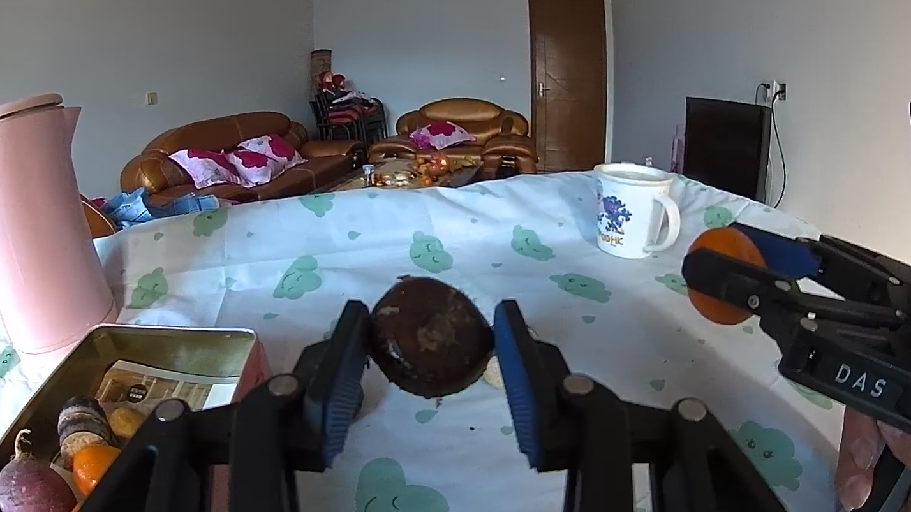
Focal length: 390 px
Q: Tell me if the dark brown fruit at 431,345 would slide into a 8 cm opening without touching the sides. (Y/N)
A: Y
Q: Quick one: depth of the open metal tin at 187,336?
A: The open metal tin at 187,336 is at a depth of 21.6 cm.
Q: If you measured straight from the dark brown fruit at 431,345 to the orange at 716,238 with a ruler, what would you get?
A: From the dark brown fruit at 431,345 to the orange at 716,238 it is 13.9 cm.
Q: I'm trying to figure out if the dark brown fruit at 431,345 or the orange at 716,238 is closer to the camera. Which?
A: In the comparison between the dark brown fruit at 431,345 and the orange at 716,238, the closer to the camera is the dark brown fruit.
